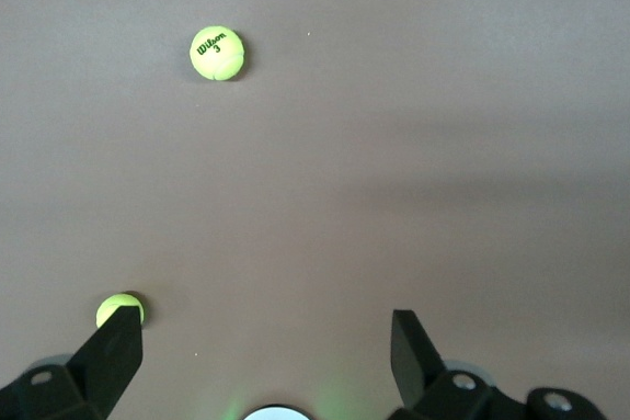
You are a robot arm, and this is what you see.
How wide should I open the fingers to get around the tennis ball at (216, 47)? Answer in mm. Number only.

67

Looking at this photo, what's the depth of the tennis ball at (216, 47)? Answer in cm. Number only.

52.4

